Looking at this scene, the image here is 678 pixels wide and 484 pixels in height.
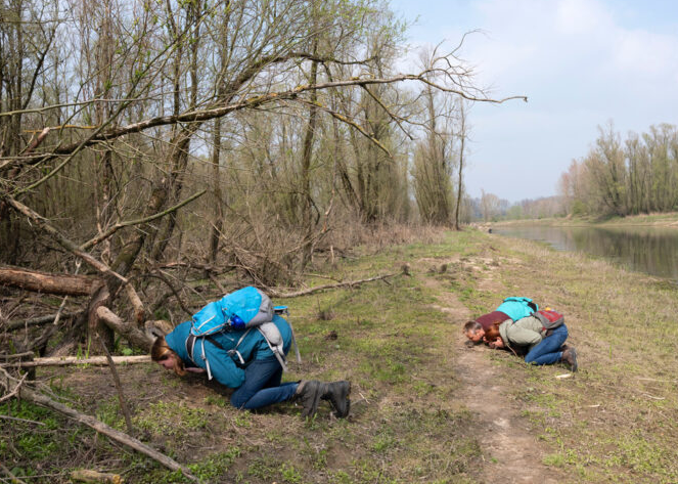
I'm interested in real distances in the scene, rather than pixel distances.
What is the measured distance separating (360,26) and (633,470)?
266 inches

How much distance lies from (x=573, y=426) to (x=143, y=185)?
7024mm

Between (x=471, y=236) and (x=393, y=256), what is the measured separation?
1486 centimetres

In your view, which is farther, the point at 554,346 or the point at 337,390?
the point at 554,346

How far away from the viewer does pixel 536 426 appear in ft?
15.3

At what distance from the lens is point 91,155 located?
9.53 m

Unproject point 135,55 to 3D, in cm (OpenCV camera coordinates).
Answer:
(-230, -212, 601)

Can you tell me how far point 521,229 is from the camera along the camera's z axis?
7249cm

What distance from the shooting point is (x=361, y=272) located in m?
14.1

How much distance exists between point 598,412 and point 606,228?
58893 millimetres

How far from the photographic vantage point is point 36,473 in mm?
3134

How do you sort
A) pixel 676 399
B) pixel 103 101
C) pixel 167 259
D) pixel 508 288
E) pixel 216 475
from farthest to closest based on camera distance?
pixel 508 288 → pixel 167 259 → pixel 676 399 → pixel 103 101 → pixel 216 475

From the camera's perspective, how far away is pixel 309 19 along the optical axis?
23.0 feet

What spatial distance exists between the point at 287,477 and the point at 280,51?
217 inches

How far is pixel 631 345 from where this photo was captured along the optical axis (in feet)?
25.2

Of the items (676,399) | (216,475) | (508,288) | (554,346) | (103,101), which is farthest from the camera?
(508,288)

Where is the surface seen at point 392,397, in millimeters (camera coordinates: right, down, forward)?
(569, 1644, 5279)

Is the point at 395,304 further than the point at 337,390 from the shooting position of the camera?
Yes

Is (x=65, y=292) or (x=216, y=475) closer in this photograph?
(x=216, y=475)

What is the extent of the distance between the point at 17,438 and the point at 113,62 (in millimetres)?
3902

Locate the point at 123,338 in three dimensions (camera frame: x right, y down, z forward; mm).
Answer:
(-2414, 1088, 5931)

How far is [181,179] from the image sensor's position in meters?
7.52

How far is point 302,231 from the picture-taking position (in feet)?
44.3
